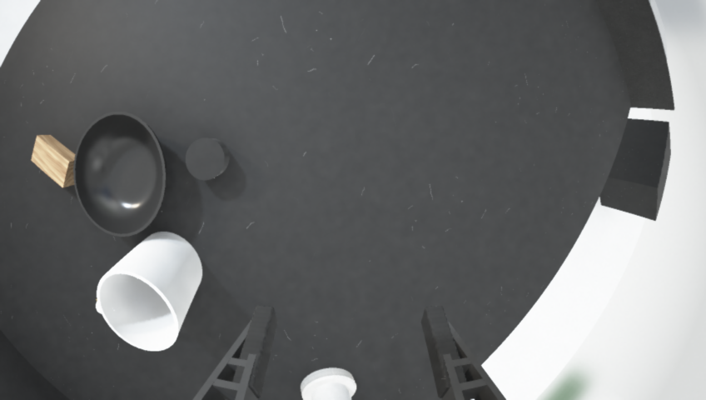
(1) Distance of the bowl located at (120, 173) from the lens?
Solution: 22.2 centimetres
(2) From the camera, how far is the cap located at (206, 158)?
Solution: 23.1 centimetres
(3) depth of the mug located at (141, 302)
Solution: 22.0 centimetres
